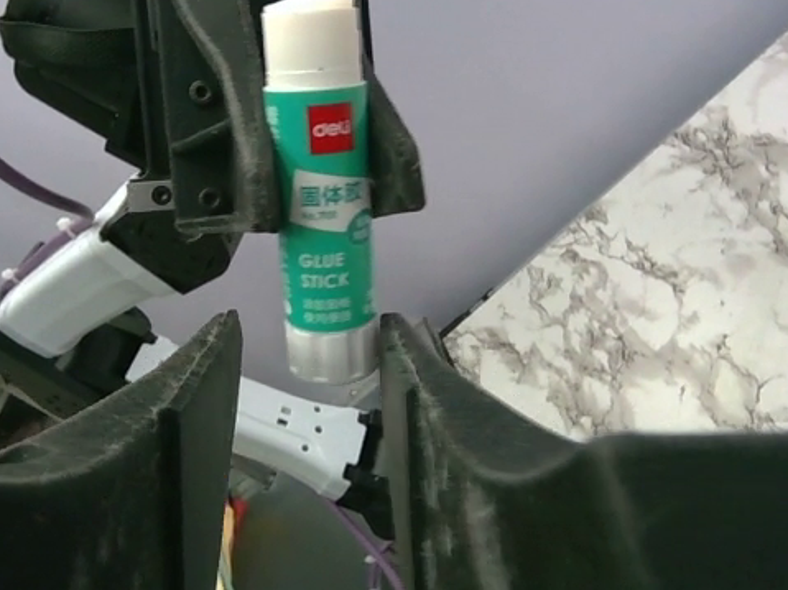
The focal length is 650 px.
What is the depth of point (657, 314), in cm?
57.0
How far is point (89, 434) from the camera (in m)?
0.081
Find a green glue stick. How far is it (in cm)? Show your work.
Pixel: (313, 36)
Edges: (282, 188), (367, 185)
Apparent size = sqrt((367 - 282)**2 + (188 - 185)**2) = 85 px
Actual size ~ 1.6 cm
Distance from the camera = focal length * actual size / apparent size = 650 * 1.6 / 85 = 12.2 cm
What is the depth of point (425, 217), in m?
0.766
